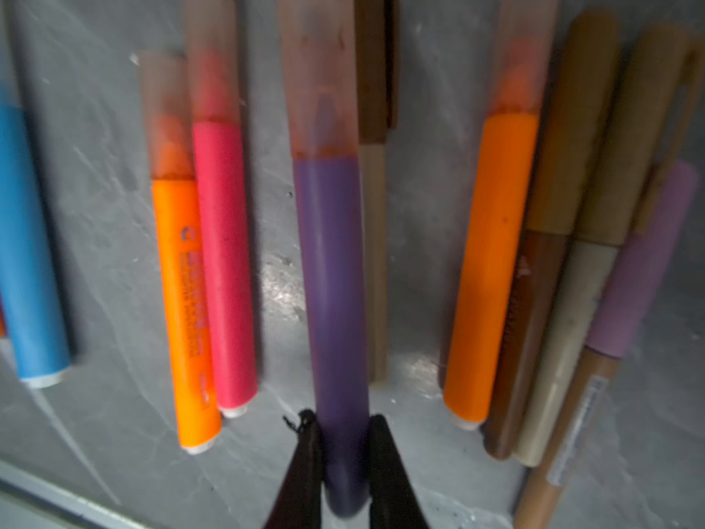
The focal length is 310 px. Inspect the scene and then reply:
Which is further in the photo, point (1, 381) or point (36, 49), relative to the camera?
point (1, 381)

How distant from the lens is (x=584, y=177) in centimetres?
9.3

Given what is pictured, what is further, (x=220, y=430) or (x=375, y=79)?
(x=220, y=430)

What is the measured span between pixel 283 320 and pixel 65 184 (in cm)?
9.4

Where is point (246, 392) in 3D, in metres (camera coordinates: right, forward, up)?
(-0.040, 0.114, -0.044)

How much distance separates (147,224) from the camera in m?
0.111

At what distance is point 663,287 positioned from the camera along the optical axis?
4.34 inches

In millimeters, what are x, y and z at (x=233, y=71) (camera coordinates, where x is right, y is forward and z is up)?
(-39, 97, 58)

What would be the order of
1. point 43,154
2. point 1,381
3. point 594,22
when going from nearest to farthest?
point 594,22
point 43,154
point 1,381

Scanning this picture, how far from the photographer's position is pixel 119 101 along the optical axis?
0.101 meters

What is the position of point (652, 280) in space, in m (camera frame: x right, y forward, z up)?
(0.092, 0.100, -0.005)

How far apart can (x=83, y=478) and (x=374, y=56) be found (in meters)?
0.203

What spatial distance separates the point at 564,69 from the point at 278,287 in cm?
11.0

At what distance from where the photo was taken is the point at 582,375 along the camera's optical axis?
0.109m

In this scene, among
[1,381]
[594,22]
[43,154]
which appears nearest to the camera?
[594,22]

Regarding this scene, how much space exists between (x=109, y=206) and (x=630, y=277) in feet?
0.583

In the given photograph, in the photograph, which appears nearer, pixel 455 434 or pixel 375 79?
pixel 375 79

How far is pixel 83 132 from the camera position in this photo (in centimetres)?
10.4

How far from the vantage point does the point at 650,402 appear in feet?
0.393

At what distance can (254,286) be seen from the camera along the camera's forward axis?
115 mm

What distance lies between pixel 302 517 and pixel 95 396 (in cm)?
12.0

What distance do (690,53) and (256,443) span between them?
185mm

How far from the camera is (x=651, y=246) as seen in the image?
9.7cm
